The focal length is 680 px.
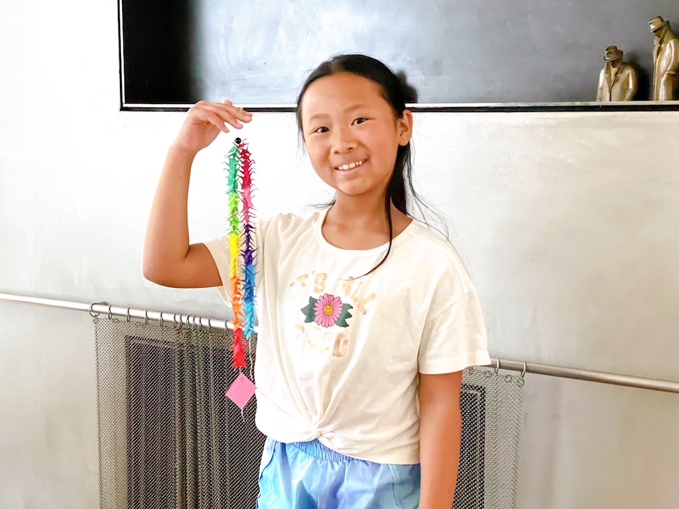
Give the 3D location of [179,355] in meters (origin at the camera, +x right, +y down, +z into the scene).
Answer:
(-0.37, 0.23, 1.55)

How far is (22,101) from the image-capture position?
173 centimetres

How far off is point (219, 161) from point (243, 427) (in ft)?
1.99

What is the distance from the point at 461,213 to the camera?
4.34ft

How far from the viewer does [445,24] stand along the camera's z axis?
138 cm

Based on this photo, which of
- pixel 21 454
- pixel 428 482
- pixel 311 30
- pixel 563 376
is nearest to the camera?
pixel 428 482

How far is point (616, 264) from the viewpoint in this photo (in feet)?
4.00

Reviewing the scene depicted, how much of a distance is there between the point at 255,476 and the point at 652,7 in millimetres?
1236

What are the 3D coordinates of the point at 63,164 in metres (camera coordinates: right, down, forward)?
(-0.70, -0.23, 1.71)

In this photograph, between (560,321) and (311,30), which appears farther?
(311,30)

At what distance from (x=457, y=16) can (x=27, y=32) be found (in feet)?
3.51

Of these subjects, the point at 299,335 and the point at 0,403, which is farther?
the point at 0,403

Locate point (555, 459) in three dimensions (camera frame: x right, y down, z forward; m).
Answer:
(0.42, 0.40, 1.32)

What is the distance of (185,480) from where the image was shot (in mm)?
1610

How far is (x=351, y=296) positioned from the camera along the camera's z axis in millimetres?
908

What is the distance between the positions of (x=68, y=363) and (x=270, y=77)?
0.93 meters

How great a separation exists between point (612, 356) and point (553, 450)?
225 millimetres

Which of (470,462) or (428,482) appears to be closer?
(428,482)

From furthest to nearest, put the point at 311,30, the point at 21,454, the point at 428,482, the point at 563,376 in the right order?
1. the point at 21,454
2. the point at 311,30
3. the point at 563,376
4. the point at 428,482

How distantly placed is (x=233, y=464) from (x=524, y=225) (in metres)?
0.83

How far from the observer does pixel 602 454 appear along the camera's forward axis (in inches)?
50.5

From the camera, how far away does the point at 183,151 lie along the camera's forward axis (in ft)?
3.16

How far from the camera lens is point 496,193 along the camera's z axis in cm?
129
